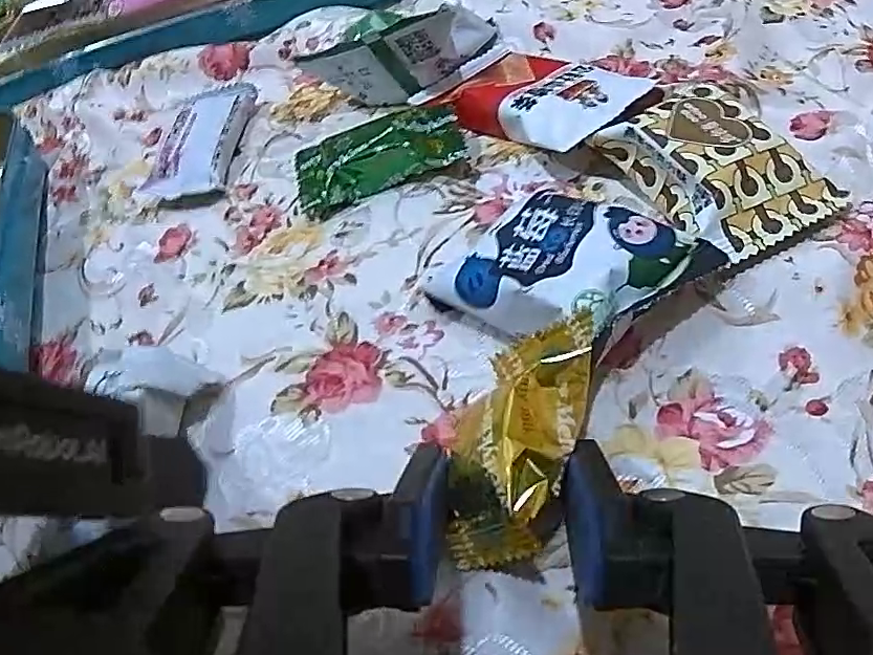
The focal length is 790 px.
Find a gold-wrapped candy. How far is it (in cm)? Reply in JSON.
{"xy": [514, 441], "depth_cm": 13.4}
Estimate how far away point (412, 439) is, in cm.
18.5
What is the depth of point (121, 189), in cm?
28.3
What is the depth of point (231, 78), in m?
0.327
